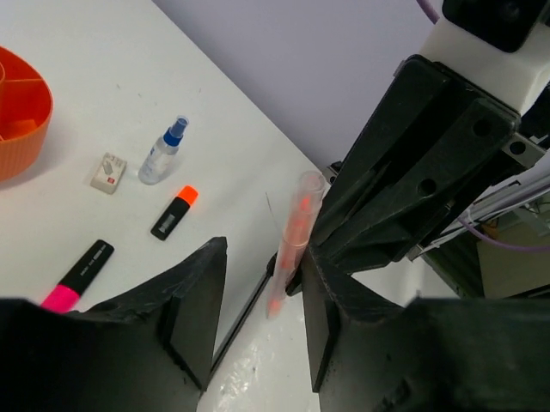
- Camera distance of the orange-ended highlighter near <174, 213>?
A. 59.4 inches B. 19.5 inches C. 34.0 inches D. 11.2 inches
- B
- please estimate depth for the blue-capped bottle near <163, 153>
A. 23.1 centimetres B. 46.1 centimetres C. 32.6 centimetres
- B
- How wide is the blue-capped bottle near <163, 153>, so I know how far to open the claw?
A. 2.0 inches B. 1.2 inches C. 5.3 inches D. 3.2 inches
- B
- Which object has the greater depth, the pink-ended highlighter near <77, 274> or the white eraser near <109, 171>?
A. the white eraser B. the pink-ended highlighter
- A
